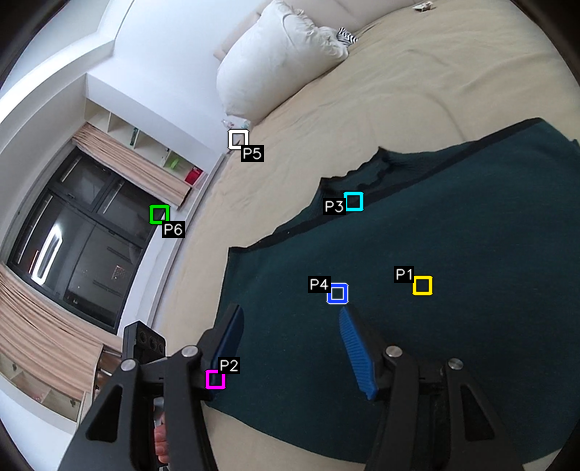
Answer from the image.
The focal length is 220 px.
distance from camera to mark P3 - 22cm.
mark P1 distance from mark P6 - 255cm.
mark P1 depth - 13cm.
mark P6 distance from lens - 212cm.
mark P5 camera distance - 160cm.
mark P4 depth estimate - 18cm.
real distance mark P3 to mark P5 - 169cm.
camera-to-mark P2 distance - 7cm.
